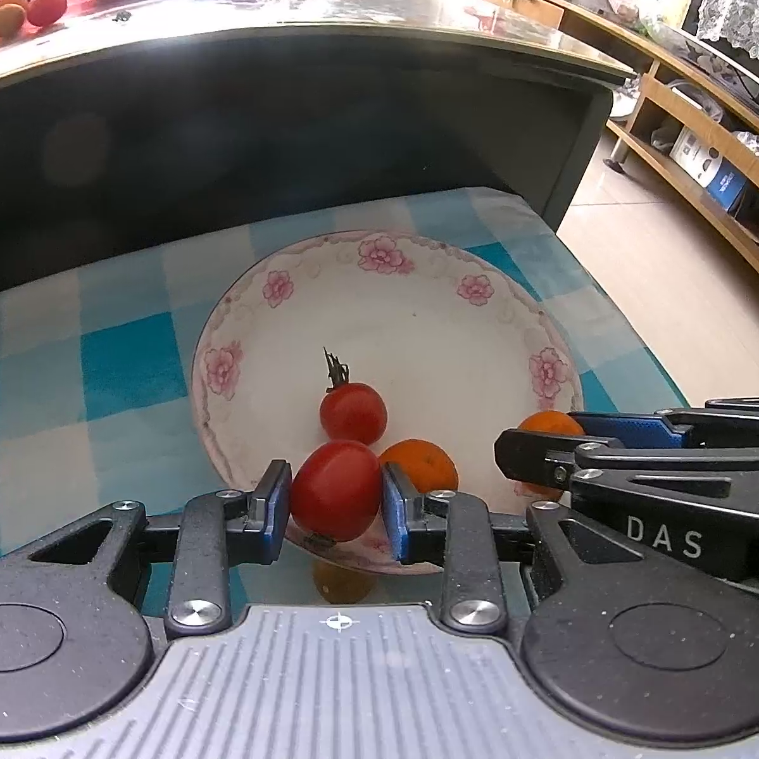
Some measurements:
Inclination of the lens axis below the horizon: 58°
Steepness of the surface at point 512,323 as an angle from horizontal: 48°
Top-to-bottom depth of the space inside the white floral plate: 2.8 centimeters
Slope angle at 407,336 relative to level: 2°
